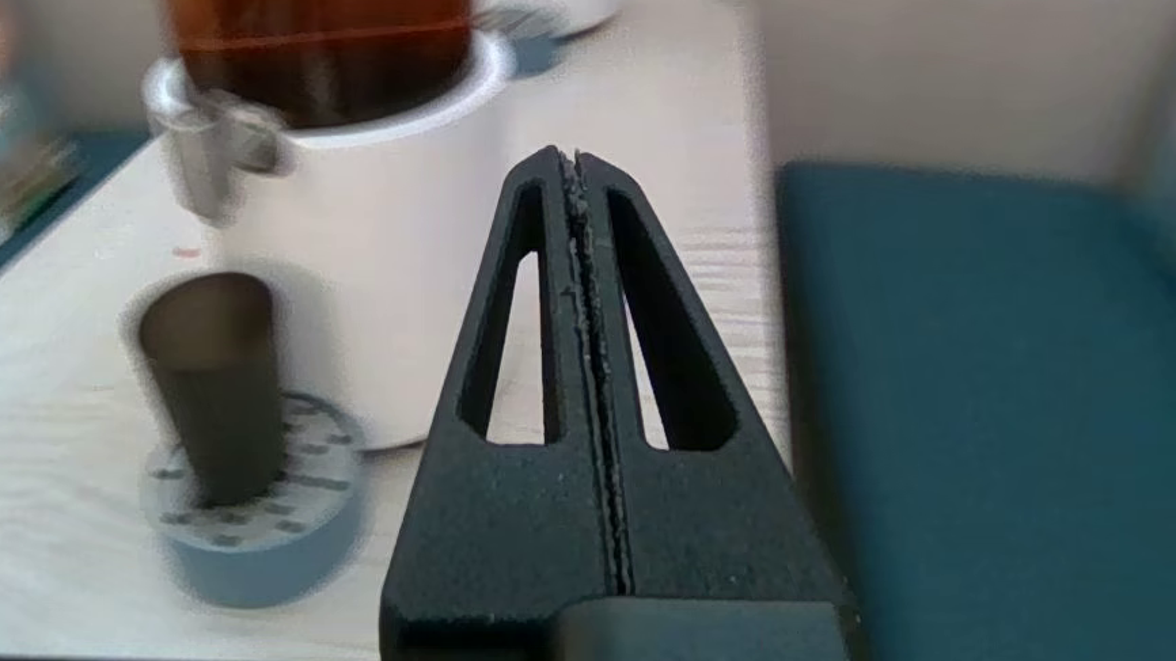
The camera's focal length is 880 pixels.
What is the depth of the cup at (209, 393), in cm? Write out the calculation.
True span ≈ 12.7 cm
Opposite edges: (200, 276), (219, 506)
Apparent span = √((219 - 200)² + (506 - 276)²) = 231 px
Depth = focal length × true span / apparent span = 880 × 12.7 / 231 = 48.4 cm
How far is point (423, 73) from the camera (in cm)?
46.1
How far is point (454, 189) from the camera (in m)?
0.487
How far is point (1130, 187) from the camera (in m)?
1.309
